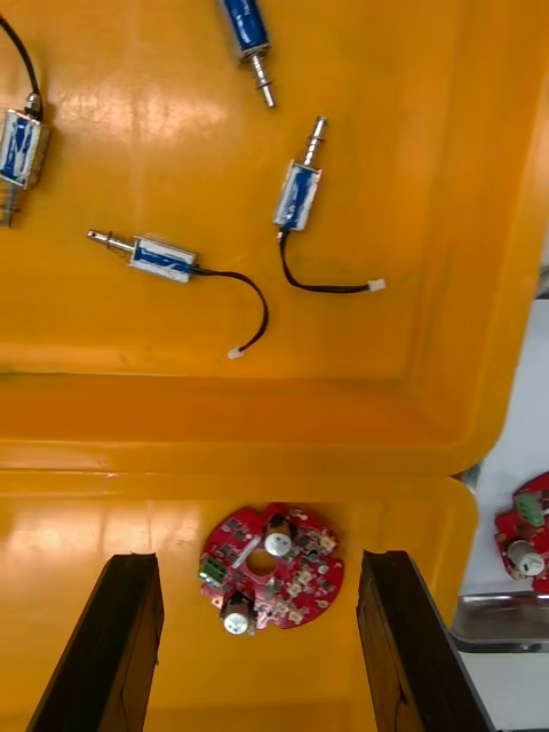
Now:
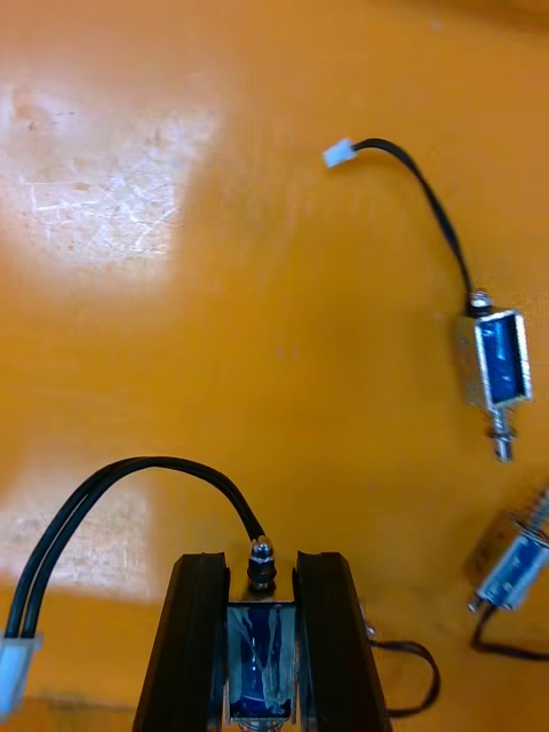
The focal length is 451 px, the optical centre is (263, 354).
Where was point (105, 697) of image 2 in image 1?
[28, 362]
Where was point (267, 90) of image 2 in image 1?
out of view
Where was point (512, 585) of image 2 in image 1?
[296, 207]
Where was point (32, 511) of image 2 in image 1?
out of view
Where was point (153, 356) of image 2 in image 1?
[0, 56]
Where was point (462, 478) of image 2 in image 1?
[255, 139]
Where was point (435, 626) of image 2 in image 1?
[263, 274]
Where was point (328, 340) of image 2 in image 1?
[128, 28]
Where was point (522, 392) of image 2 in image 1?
[265, 39]
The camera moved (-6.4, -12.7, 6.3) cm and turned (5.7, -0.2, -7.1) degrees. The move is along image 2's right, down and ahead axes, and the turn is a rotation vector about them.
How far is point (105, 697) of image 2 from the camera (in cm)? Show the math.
Same point in image 1: (28, 362)
Lens distortion: small
With the camera's turn undone = (28, 362) rotated by (-5.7, 0.2, 7.1) degrees = (27, 378)
Disparity in y = 378 − 697 = -319 px
Pixels from centre = 378 − 354 = 24 px
Depth = (focal length × move down − pixels from centre × move ahead) / disparity = (451 × (-12.7) − 24 × 6.3) / (-319) = (-5727.7 − 151.2) / (-319) = -5878.9 / (-319) = 18.4 cm
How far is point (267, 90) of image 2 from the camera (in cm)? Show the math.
Same point in image 1: out of view, so can't triangulate
Depth ≈ 13.2 cm
